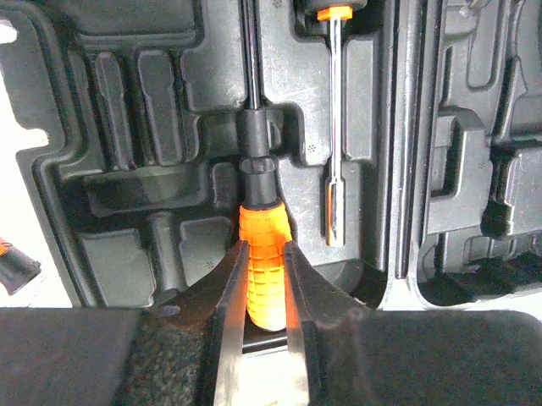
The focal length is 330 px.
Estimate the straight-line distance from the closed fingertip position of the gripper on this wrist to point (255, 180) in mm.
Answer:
34

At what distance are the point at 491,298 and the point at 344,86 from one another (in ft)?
0.47

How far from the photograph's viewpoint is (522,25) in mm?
161

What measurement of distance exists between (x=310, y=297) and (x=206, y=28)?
99mm

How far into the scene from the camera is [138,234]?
13.1cm

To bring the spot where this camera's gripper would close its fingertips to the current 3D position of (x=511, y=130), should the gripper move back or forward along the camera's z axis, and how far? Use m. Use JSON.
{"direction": "forward", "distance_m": 0.022}

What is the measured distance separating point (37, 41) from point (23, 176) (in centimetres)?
4.4

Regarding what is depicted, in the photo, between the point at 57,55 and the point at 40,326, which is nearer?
the point at 40,326

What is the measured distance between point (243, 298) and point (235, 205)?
0.06 meters

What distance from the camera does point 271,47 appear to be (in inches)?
4.89

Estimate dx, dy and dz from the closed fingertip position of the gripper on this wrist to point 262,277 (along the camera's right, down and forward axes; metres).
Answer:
(0.000, 0.008, -0.022)

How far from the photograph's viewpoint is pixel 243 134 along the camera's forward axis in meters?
0.13

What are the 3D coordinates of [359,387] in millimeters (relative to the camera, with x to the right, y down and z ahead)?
(8, 17, 30)

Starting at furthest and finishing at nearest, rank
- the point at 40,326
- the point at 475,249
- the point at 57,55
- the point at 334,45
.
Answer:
the point at 475,249 → the point at 334,45 → the point at 57,55 → the point at 40,326

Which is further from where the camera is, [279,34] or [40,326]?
[279,34]

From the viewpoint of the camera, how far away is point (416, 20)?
13.0 cm

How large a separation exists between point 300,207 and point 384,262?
0.05m

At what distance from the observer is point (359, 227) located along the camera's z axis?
0.16 metres

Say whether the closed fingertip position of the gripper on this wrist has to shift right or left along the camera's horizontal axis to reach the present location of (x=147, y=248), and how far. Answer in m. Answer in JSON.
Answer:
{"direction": "left", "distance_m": 0.048}

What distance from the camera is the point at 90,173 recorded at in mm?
121

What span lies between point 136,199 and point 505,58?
190 millimetres

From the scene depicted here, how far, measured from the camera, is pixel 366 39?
0.13 metres

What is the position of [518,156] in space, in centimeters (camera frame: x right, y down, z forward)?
(12.3, -2.6, 16.2)

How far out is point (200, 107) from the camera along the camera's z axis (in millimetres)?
126

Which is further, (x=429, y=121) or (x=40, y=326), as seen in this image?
(x=429, y=121)

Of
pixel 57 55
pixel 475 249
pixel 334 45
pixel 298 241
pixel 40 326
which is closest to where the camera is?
pixel 40 326

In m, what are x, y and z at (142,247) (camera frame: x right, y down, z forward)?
(-0.053, 0.016, 0.133)
